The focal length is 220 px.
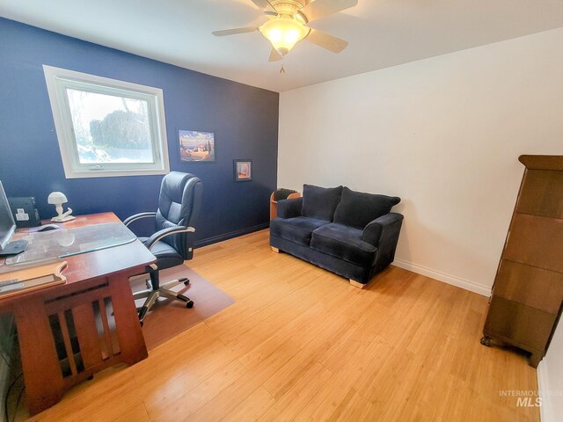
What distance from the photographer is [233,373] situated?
1.41 m

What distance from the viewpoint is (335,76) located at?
2941mm

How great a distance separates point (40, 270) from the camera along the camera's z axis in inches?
45.9

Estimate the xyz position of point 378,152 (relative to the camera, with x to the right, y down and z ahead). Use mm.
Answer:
(1232, -742, 2812)

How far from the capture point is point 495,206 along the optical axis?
211cm

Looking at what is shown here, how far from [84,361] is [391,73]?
146 inches

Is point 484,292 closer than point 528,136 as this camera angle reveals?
No

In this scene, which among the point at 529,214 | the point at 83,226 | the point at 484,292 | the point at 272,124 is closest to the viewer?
the point at 529,214

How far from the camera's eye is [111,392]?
4.20 feet

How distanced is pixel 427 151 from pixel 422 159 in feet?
0.31

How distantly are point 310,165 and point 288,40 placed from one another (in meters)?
2.26

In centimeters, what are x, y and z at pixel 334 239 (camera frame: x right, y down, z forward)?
(59, 32, 245)

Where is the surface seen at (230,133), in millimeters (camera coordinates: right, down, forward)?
(-764, -1175, 3350)

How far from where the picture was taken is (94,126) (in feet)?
7.66

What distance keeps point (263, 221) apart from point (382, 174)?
2189 mm

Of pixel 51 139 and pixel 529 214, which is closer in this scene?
pixel 529 214

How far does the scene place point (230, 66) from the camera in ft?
8.71

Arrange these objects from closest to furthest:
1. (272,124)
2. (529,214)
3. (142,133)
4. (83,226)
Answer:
(529,214)
(83,226)
(142,133)
(272,124)

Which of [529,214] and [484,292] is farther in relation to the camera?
[484,292]

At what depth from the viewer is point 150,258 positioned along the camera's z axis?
53.1 inches

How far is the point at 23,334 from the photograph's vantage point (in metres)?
1.09

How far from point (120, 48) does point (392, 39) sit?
263 cm

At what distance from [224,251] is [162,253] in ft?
4.50
